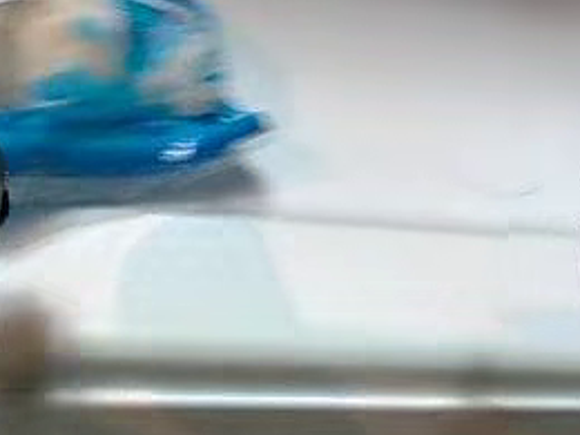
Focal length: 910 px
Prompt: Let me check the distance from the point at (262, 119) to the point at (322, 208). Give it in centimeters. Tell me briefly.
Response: Measured point to point, the point at (262, 119) and the point at (322, 208) are 1.9 cm apart.

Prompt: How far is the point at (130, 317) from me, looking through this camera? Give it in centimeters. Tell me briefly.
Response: From the lens, the point at (130, 317) is about 13.7 cm away.

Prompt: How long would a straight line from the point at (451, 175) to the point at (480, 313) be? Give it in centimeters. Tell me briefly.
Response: The 3D distance between the point at (451, 175) and the point at (480, 313) comes to 3.4 cm.

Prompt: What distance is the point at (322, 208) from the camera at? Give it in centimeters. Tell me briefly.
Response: Relative to the camera, the point at (322, 208) sits at a depth of 16.4 cm.

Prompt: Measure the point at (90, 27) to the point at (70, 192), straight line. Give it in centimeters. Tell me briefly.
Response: The point at (70, 192) lies at a distance from the point at (90, 27) of about 2.8 cm.

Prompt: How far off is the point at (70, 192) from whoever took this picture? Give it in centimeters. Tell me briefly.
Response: In camera coordinates, the point at (70, 192) has a depth of 14.8 cm.

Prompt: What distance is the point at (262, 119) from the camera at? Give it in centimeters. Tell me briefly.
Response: Looking through the camera, the point at (262, 119) is about 16.0 cm away.

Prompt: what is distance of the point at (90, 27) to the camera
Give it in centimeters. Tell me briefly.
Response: The camera sees the point at (90, 27) at a depth of 14.6 cm.

